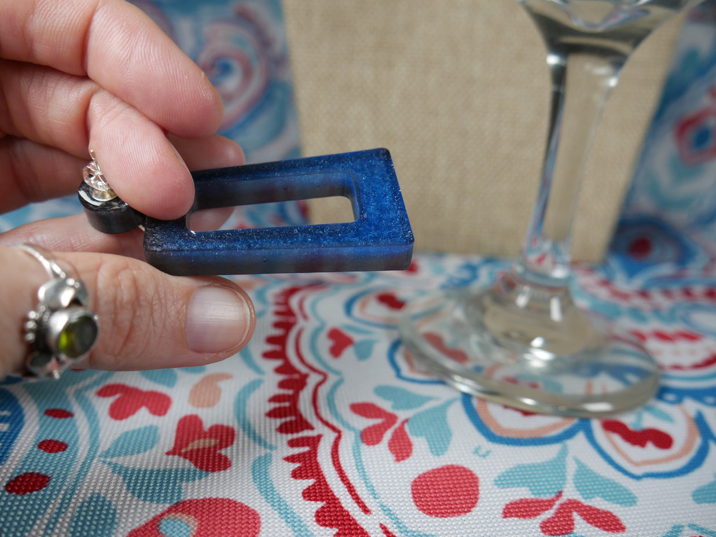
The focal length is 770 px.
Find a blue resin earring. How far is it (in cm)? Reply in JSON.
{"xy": [274, 244], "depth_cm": 14.4}
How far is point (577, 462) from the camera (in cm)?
16.4
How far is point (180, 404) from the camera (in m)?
0.17
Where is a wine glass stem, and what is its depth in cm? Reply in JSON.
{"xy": [566, 159], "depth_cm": 19.4}
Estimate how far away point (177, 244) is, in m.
0.15
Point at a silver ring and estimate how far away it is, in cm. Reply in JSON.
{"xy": [58, 319], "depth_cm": 12.7}
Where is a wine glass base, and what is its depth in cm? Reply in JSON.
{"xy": [522, 362], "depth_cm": 18.9}
